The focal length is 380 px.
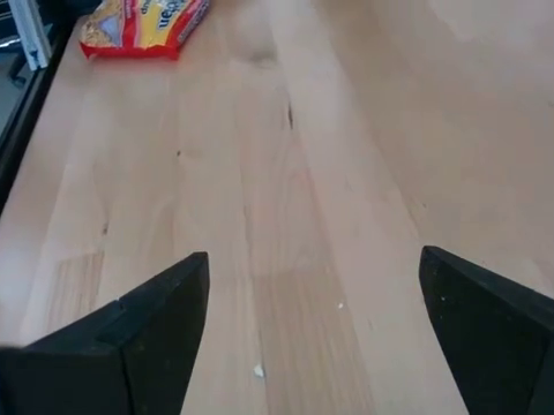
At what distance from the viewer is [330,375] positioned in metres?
0.168

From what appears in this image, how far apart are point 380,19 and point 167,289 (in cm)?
33.2

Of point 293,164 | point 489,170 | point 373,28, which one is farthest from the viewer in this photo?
point 373,28

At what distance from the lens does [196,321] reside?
9.2 cm

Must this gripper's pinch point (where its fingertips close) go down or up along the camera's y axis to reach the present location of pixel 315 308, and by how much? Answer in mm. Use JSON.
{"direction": "down", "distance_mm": 32}

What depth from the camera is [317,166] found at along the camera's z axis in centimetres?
24.3

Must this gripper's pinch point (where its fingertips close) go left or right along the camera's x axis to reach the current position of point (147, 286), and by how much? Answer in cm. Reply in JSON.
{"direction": "left", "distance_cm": 3.8}

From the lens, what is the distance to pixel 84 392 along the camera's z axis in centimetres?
4.8

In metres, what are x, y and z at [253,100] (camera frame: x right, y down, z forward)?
(-0.019, -0.084, 0.296)

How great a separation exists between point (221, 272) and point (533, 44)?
27.6cm

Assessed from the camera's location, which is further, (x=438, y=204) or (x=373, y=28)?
(x=373, y=28)

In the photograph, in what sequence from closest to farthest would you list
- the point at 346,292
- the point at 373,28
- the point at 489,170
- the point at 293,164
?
the point at 346,292, the point at 489,170, the point at 293,164, the point at 373,28

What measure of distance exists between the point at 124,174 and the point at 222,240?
0.105 m

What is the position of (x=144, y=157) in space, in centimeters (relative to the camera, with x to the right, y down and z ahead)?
(-10.0, -3.8, 28.2)

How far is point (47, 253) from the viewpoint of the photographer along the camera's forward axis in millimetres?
244

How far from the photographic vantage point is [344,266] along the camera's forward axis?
7.81 inches

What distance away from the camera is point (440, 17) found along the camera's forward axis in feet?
1.028

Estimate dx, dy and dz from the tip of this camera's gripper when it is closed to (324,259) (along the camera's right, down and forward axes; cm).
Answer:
(1.6, 1.0, 9.4)

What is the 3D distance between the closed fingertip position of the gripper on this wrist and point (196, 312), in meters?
0.035

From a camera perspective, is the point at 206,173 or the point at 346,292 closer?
the point at 346,292

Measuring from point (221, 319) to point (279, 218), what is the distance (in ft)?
0.222

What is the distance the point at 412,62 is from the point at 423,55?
11mm

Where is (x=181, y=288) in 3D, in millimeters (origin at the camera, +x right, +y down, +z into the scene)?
(-21, 18, 81)

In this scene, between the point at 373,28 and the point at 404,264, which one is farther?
the point at 373,28

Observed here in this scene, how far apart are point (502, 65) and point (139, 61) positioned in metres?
0.316

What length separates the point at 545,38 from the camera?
10.78 inches

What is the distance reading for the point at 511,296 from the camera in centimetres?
7.3
